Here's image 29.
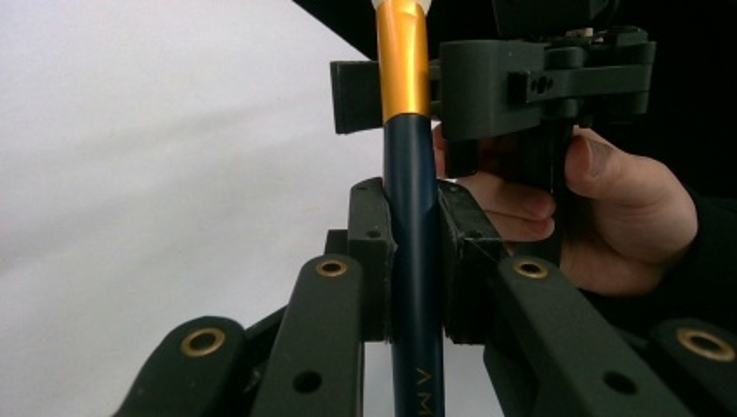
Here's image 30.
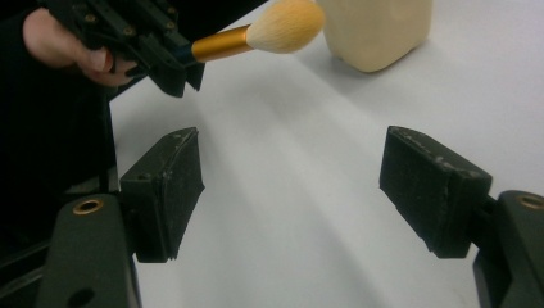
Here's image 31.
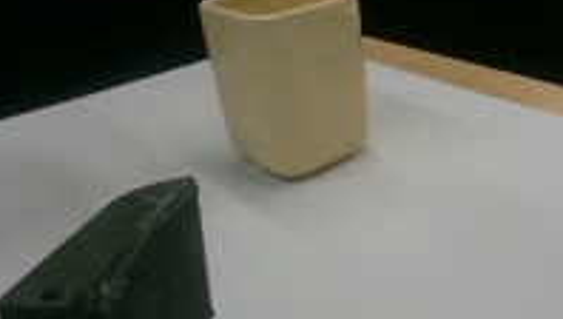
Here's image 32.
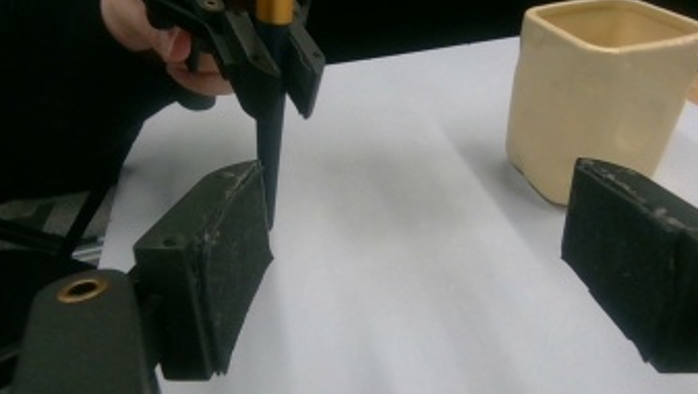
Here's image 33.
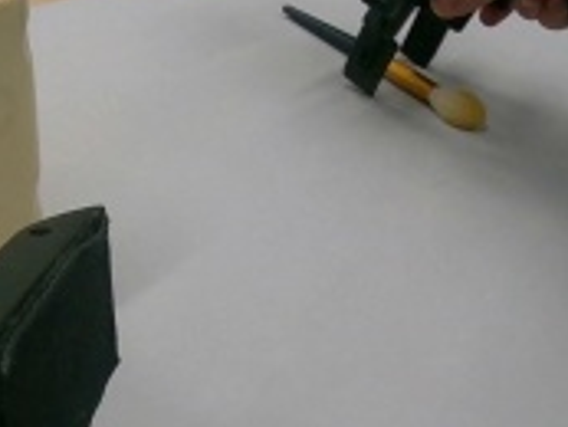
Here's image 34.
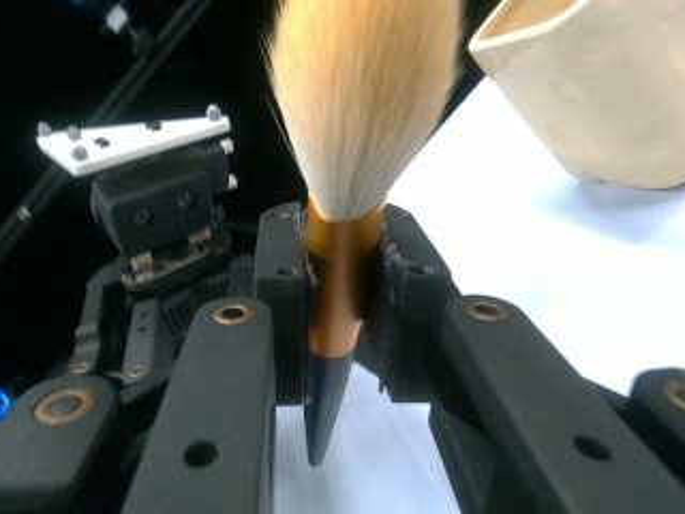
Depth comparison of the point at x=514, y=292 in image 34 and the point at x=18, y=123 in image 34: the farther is the point at x=18, y=123 in image 34.
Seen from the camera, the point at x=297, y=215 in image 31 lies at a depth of 38.7 cm.
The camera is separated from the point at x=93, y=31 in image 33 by 46.2 cm.
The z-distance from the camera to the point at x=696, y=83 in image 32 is 45.3 cm.
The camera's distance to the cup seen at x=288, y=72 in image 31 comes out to 38.9 cm.
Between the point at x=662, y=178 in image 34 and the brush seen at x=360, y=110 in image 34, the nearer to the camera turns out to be the brush seen at x=360, y=110 in image 34.
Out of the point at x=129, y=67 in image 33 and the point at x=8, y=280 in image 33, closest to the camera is the point at x=8, y=280 in image 33.
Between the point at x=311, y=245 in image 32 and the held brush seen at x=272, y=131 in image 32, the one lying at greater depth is the point at x=311, y=245 in image 32.
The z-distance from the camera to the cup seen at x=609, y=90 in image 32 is 23.1 cm.
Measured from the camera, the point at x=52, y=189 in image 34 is 95.1 cm away.
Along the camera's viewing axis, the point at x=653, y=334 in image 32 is 7.1 cm out.
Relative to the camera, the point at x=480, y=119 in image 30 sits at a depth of 20.9 cm.
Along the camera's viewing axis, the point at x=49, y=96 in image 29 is 23.4 cm out.
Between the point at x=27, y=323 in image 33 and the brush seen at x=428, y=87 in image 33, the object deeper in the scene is the brush seen at x=428, y=87 in image 33.
